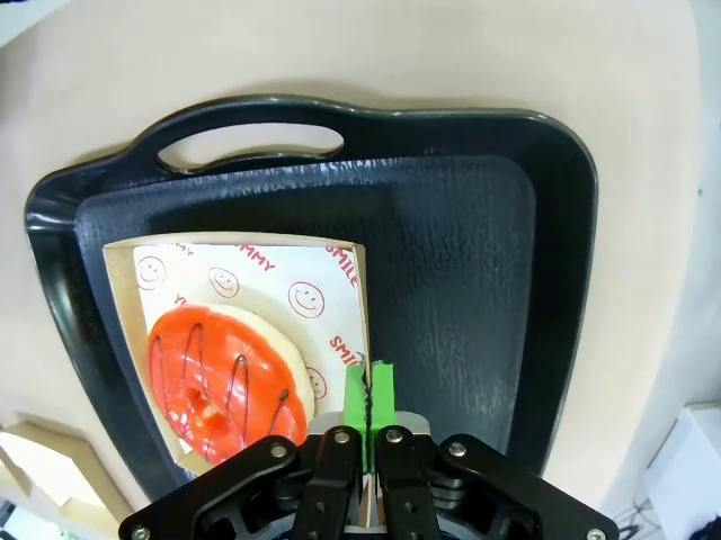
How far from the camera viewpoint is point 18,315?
242 mm

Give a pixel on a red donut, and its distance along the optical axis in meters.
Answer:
(225, 383), 0.163 meters

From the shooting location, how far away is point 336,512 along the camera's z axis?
75 millimetres

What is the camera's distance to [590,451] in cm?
23.6

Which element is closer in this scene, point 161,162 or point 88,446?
point 161,162

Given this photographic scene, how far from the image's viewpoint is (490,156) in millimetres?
164

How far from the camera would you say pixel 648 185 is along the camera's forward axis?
16.4 cm

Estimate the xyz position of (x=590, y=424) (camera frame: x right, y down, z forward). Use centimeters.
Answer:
(15.0, 9.5, 22.6)

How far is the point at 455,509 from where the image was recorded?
9.2cm

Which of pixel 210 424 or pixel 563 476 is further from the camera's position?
pixel 563 476

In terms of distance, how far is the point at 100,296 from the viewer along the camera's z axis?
0.709 ft

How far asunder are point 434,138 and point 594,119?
79 mm

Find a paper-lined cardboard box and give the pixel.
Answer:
(258, 270)

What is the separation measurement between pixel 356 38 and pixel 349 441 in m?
0.155

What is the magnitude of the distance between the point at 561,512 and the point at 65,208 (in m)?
0.257

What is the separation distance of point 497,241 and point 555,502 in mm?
127

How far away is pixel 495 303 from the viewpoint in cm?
19.2

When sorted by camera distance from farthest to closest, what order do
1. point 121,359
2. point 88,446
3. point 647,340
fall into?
point 88,446, point 121,359, point 647,340

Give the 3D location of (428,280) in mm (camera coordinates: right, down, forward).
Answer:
(32, 0, 191)
